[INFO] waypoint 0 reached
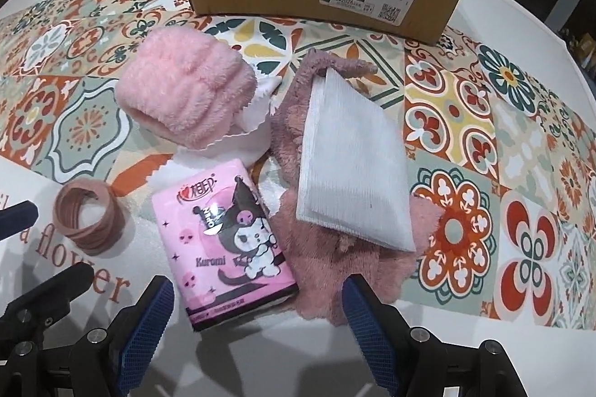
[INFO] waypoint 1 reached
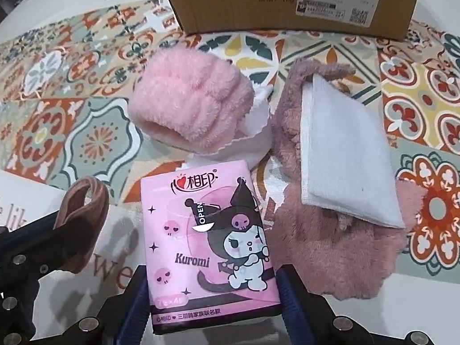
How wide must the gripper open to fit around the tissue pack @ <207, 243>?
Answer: 1.9 inches.
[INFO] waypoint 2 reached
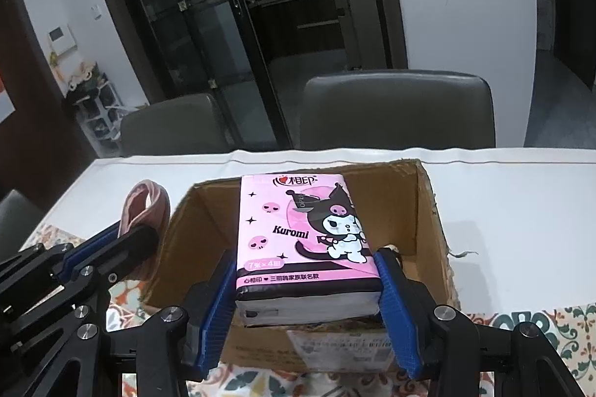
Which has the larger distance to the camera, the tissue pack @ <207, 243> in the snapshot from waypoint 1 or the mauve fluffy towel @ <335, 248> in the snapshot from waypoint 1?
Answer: The mauve fluffy towel.
